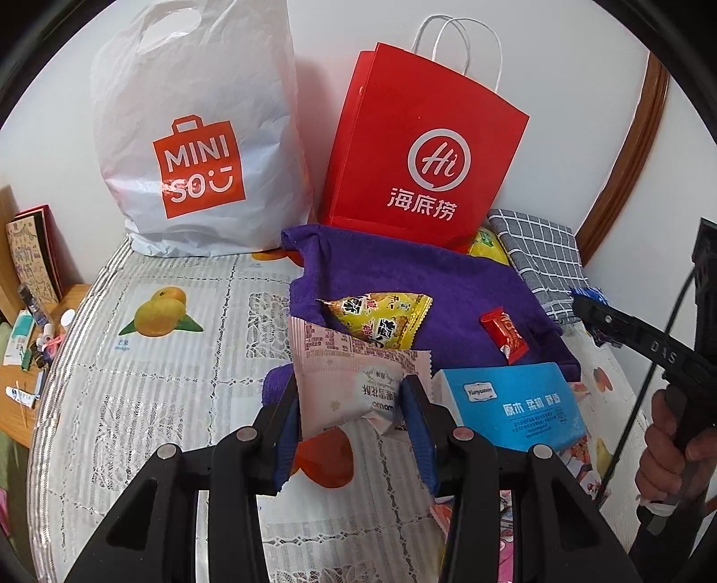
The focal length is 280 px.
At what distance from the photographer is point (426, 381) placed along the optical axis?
124mm

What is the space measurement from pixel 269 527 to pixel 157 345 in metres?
0.170

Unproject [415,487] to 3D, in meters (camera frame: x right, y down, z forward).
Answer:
(0.045, 0.129, 0.169)

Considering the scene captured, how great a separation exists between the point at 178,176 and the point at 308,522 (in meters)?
0.314

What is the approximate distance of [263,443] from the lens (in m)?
0.071

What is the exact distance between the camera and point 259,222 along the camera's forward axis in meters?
0.275

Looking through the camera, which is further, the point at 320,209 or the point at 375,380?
the point at 320,209

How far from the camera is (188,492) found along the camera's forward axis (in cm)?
5.7

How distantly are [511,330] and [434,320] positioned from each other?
0.099 metres

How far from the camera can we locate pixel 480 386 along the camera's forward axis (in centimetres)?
17.6

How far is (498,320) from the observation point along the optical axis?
302mm

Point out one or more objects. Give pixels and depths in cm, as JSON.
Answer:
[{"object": "yellow triangular packet", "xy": [381, 321], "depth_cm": 22.4}, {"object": "small red packet", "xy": [504, 334], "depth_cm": 28.8}, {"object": "pale pink snack packet", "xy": [345, 381], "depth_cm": 10.8}]

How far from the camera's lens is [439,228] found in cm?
35.8

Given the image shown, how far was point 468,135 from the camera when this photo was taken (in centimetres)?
26.2

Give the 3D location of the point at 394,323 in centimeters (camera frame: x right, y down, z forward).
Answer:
(3.4, 1.0, 22.6)

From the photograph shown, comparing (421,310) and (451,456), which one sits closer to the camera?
(451,456)

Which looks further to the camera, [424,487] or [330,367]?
[424,487]

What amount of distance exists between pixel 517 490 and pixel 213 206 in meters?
0.306
